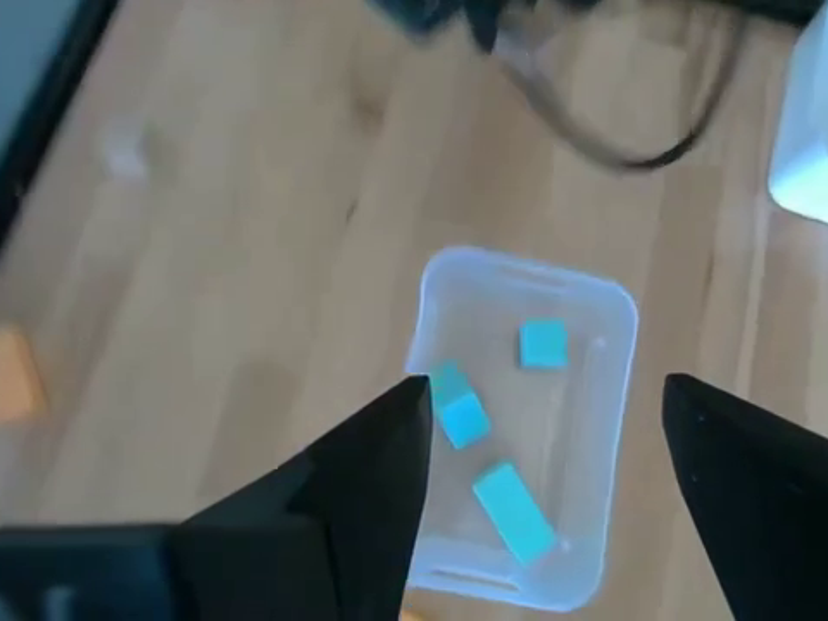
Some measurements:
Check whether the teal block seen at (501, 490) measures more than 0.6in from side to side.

Yes.

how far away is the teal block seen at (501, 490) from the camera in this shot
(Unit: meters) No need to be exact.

That's 0.36m.

